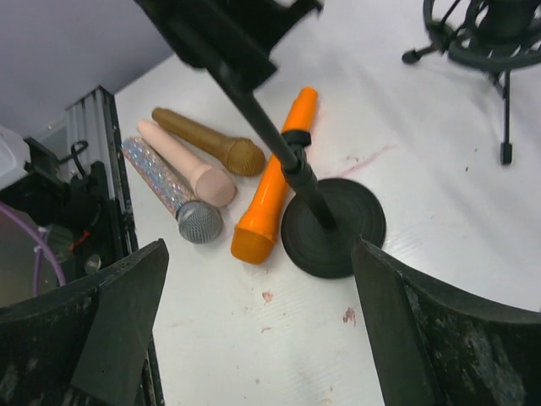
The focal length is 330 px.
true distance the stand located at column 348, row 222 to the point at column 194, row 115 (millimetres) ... 315
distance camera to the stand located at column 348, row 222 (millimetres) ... 352
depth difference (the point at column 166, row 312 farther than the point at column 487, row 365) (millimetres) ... 358
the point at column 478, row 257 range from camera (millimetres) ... 308
